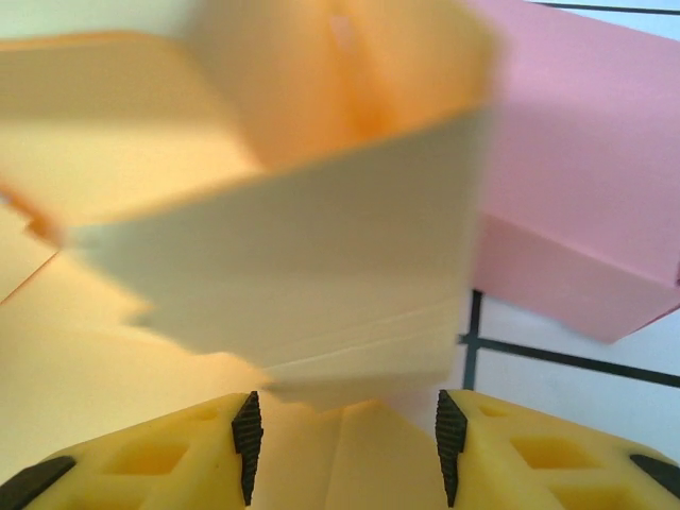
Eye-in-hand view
Determine whether the pink box at pixel (584,180) is positioned to the right of the gripper in the frame. (Y/N)
Answer: Y.
Homework: in the wrist camera image, how far above or below the gripper axis is the pink box at pixel (584,180) in cm? Use signs: + is up.
Answer: 3.9
How far forward of the tool tip is the pink box at pixel (584,180), along the tool axis in cm?
Answer: 5.0
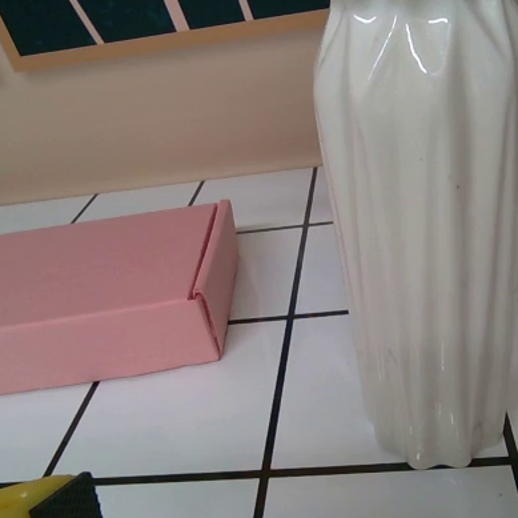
Determine whether the white vase is positioned to the right of the gripper in the frame. (Y/N)
Answer: Y.
Homework: in the wrist camera image, how far above or below the gripper axis is the white vase in cm? Positive means up.
Answer: 3.1
How far forward of the tool tip is the white vase, along the tool axis in cm?
Answer: 6.4
